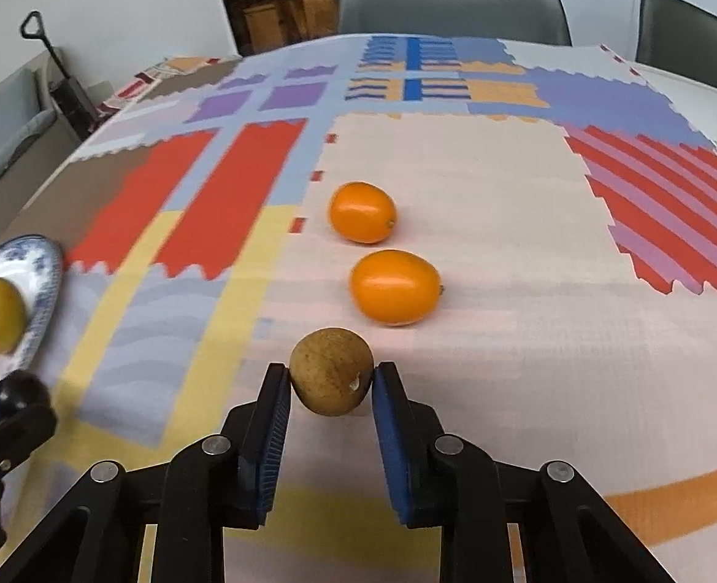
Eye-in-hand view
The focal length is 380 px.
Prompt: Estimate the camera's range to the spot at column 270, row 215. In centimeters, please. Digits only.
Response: 22.3

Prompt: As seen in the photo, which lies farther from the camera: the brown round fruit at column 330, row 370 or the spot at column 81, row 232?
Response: spot at column 81, row 232

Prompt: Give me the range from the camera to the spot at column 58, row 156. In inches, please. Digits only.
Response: 55.3

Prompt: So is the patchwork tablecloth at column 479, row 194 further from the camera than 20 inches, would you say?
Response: No.

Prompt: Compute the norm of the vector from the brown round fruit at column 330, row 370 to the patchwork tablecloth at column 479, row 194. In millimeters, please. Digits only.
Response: 156

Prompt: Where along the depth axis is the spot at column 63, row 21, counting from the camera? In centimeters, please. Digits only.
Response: 103.9

